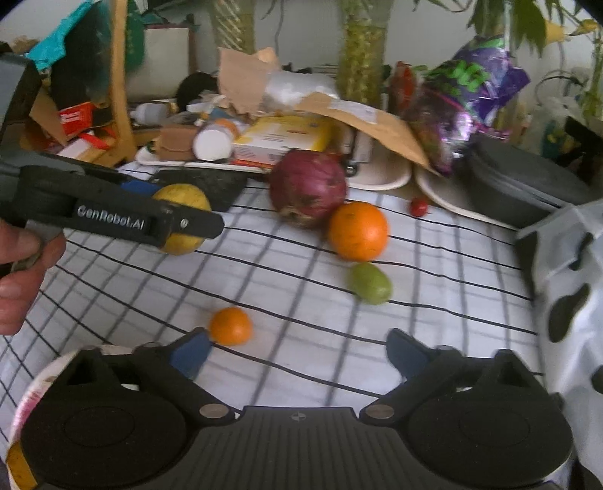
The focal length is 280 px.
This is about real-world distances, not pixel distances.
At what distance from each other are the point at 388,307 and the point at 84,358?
0.205 metres

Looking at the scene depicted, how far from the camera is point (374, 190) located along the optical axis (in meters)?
0.320

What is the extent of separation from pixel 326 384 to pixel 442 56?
3.165 feet

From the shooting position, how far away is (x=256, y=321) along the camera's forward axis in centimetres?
21.3

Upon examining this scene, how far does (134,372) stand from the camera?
7.3 cm

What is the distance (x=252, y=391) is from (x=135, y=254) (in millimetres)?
194

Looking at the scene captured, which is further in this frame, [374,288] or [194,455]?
[374,288]

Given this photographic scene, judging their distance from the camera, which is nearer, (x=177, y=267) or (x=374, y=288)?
(x=374, y=288)

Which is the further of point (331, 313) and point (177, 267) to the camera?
point (177, 267)

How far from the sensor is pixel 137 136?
745 mm

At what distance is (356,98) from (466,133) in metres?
0.178

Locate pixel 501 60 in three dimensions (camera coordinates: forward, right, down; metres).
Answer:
(0.211, 0.251, -0.251)

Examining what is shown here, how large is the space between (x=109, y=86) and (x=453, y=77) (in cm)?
85.9

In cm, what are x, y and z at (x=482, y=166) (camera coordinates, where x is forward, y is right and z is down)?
(25.1, 20.4, -10.7)

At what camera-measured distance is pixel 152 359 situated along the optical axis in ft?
0.250

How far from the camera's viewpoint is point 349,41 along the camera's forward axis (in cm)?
32.5

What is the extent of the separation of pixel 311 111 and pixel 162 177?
0.218m

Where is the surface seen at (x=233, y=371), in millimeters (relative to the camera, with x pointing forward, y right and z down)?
(185, -46, 77)

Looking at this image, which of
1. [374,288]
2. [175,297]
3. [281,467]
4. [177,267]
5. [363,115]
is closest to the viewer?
[281,467]

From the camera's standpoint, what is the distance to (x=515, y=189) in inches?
8.83

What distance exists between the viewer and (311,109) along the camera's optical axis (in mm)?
278

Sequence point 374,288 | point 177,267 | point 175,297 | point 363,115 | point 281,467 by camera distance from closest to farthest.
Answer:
point 281,467 < point 374,288 < point 175,297 < point 177,267 < point 363,115

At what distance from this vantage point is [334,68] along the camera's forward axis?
2.370ft
